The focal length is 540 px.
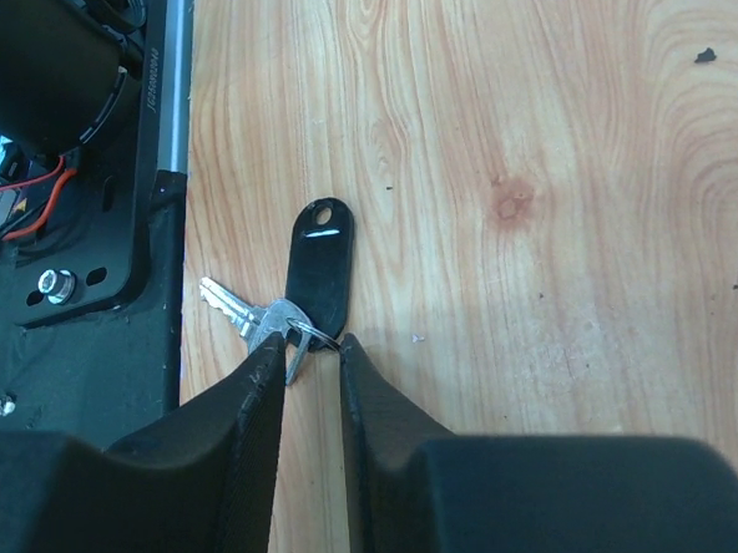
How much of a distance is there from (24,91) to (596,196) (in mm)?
196

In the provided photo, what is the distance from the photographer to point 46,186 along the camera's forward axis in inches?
8.78

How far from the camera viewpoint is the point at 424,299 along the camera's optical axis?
0.149 meters

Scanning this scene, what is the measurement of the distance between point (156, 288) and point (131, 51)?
10.6 centimetres

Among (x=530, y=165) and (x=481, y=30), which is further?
(x=481, y=30)

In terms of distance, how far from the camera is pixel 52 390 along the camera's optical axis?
19.4 centimetres

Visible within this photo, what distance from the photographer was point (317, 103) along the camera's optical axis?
189 mm

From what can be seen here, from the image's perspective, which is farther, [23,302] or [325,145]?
[23,302]

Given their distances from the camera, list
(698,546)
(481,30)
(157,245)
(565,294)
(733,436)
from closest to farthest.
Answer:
(698,546)
(733,436)
(565,294)
(481,30)
(157,245)

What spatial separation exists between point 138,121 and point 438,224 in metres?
0.136

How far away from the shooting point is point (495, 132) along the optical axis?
156mm

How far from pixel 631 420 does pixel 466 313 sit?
44 millimetres

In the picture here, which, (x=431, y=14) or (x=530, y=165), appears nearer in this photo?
(x=530, y=165)

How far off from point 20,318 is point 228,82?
12.8 cm

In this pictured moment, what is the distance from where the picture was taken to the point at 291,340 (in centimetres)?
15.7

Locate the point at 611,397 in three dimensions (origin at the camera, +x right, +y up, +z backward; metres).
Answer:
(0.054, -0.027, -0.123)

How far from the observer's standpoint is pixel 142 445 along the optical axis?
0.072 m

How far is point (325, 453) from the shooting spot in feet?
0.479

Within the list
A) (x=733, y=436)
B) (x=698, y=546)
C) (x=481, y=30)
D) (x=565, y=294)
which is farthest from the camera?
(x=481, y=30)

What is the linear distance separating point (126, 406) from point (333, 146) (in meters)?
0.114

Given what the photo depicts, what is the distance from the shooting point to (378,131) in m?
0.173

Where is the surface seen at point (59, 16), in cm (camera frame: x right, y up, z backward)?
(-11.5, 9.6, -19.0)

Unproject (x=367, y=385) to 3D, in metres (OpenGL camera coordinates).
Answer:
(-0.001, -0.021, -0.103)
